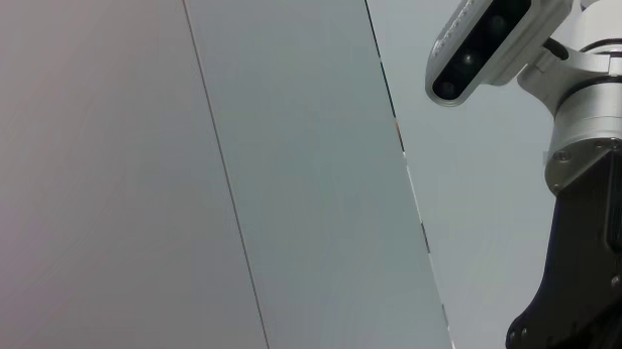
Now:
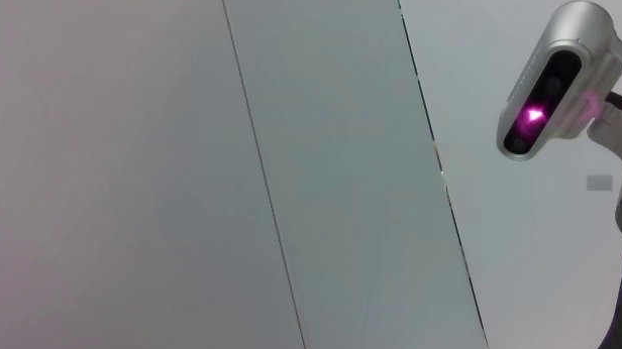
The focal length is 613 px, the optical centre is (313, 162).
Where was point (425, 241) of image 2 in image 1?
[386, 222]
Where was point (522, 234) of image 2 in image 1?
[482, 214]
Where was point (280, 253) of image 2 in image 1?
[237, 234]
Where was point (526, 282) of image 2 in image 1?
[485, 262]
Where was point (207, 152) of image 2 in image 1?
[160, 131]
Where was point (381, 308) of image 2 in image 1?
[341, 288]
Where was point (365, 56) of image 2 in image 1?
[325, 37]
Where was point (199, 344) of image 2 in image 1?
[152, 325]
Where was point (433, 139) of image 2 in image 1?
[394, 116]
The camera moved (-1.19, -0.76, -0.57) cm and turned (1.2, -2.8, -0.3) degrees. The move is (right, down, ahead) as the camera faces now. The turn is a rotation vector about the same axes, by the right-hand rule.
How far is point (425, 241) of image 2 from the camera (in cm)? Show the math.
In image 1: (386, 222)
Lens distortion: small
Without the rotation = (386, 222) rotated by (-1.2, 2.8, 0.3) degrees = (416, 236)
Disparity in x = 416 - 425 = -9 px, too small to triangulate
Depth by eye ≈ 80.6 cm
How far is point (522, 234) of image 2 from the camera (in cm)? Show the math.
In image 1: (482, 214)
Lens distortion: small
Without the rotation = (482, 214) rotated by (-1.2, 2.8, 0.3) degrees = (515, 229)
Disparity in x = 515 - 522 = -7 px, too small to triangulate
Depth by eye ≈ 84.3 cm
